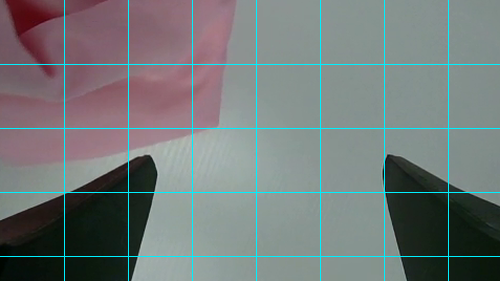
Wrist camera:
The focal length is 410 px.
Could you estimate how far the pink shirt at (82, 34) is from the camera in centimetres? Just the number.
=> 19.5
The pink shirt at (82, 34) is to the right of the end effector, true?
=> No
